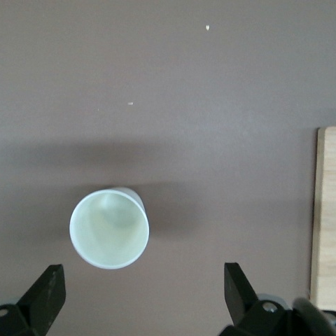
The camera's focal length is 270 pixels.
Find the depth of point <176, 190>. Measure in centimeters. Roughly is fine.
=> 33 centimeters
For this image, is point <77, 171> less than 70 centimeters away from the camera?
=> Yes
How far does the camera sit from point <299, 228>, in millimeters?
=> 343 millimeters
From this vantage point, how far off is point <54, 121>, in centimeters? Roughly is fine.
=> 32 centimeters
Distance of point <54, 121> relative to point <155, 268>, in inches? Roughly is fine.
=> 9 inches
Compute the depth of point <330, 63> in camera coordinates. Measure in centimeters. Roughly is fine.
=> 32 centimeters
